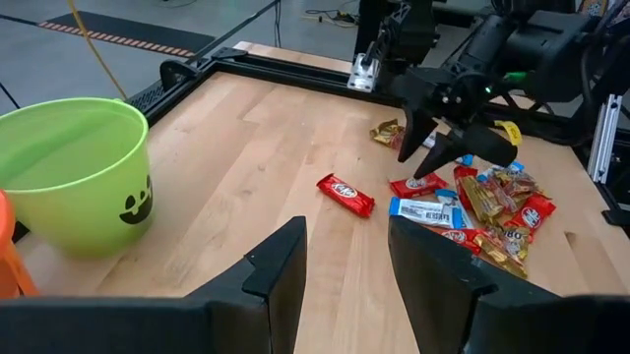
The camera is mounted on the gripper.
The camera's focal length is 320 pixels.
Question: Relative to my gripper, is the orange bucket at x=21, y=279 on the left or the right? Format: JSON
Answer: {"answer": "left"}

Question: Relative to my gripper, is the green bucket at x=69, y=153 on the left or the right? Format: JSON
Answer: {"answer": "left"}

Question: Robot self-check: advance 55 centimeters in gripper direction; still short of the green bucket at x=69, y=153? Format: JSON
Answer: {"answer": false}

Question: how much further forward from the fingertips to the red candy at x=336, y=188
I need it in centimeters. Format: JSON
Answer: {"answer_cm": 30.6}

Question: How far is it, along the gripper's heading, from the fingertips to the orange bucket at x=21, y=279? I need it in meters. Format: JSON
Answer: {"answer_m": 0.095}

